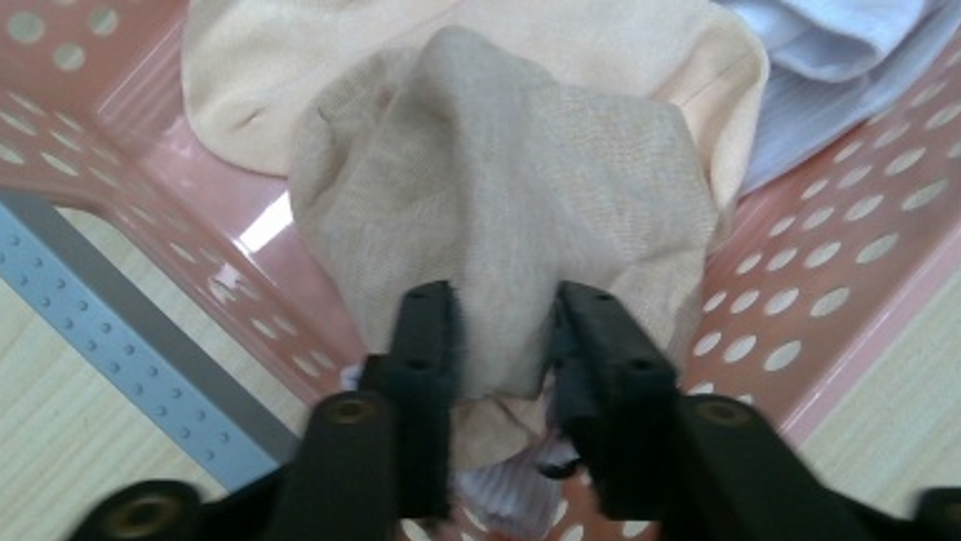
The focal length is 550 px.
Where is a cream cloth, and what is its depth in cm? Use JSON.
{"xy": [629, 48], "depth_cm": 15.7}
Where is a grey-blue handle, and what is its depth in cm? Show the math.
Pixel: (91, 339)
Endpoints: (94, 364), (152, 302)
Apparent span = √((152 - 94)² + (364 - 302)²) = 85 px
True span ≈ 1.6 cm
Depth = focal length × true span / apparent span = 550 × 1.6 / 85 = 10.4 cm
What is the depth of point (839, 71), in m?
0.153
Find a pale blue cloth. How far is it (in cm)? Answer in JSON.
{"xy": [844, 48], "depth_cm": 15.0}
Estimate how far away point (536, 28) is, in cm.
16.1
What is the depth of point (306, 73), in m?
0.180
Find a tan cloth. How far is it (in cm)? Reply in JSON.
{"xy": [519, 189], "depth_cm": 10.2}
